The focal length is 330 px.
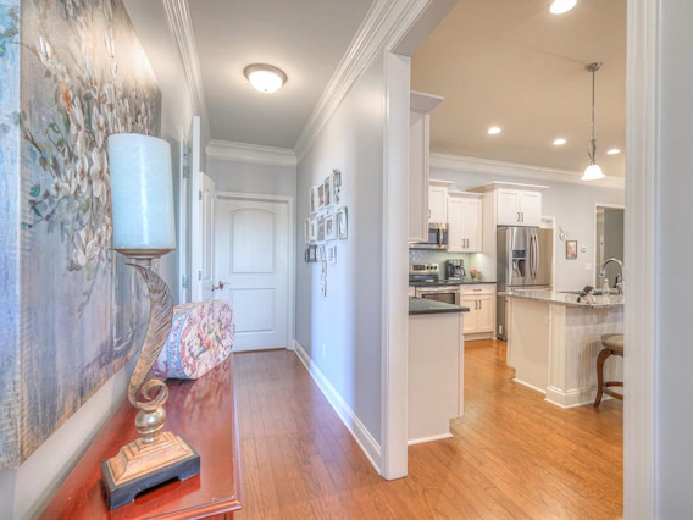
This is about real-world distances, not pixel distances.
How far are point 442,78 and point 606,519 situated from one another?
3195mm

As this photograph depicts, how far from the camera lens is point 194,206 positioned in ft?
6.76

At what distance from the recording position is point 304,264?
4.18m

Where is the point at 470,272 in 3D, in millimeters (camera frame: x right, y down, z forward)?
(2112, 218, 5539)

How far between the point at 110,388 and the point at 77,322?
413mm

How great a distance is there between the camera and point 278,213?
4630 mm

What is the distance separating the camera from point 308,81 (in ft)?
9.17

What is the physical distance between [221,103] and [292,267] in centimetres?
222

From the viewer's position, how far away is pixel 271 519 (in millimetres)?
1620

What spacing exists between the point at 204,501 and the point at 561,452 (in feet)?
7.83

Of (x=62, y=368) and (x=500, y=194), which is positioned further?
(x=500, y=194)

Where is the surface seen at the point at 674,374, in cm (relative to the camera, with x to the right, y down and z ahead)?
(63, 22, 61)

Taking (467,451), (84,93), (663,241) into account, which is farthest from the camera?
(467,451)

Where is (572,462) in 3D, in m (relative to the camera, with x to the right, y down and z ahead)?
(1.43, 1.27, 2.03)

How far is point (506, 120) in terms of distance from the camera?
373cm

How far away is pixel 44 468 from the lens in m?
0.70

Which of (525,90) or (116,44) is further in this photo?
(525,90)

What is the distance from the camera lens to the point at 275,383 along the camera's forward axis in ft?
11.0

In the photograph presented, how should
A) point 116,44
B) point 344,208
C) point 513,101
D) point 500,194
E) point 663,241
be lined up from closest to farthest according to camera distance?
1. point 663,241
2. point 116,44
3. point 344,208
4. point 513,101
5. point 500,194

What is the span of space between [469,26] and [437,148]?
106 inches

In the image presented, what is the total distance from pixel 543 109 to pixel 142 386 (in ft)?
13.7

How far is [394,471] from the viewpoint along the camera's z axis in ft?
6.17

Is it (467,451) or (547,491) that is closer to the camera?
(547,491)
